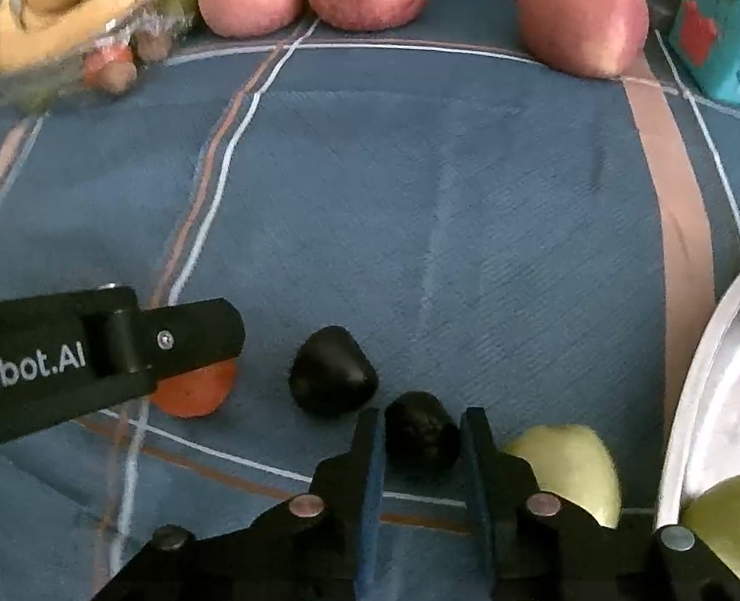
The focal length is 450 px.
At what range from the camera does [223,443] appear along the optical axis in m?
0.14

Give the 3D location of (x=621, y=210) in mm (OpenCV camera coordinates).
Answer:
(101, -38, 158)

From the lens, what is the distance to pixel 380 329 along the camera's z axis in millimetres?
152

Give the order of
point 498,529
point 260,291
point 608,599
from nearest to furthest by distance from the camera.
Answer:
point 608,599
point 498,529
point 260,291

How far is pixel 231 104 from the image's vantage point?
0.701 feet

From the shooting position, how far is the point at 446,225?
16.5 cm

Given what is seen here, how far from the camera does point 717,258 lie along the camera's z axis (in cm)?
14.2

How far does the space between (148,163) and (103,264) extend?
0.193 feet

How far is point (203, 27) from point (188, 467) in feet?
0.93

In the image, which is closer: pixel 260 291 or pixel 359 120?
pixel 260 291

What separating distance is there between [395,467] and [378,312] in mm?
53

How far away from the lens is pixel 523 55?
8.24 inches

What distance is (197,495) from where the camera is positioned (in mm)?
135

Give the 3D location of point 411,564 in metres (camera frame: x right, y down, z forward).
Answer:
(0.011, 0.081, 0.119)

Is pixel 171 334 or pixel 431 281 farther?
pixel 431 281

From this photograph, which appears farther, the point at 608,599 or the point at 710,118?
the point at 710,118

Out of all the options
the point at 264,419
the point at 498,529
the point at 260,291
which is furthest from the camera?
the point at 260,291

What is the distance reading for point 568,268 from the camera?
151 mm

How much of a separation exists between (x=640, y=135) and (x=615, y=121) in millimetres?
14

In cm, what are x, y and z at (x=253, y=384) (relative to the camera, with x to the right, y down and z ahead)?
(-4.1, 2.9, 14.9)

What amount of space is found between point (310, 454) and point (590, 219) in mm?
136

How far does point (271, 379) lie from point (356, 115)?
0.13m

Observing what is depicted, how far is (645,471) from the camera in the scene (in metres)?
0.12
